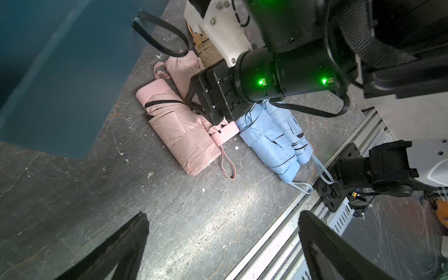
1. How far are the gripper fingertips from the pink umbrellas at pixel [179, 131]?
around 16.9 centimeters
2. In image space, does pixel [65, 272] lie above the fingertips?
no
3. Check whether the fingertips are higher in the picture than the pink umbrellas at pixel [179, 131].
no
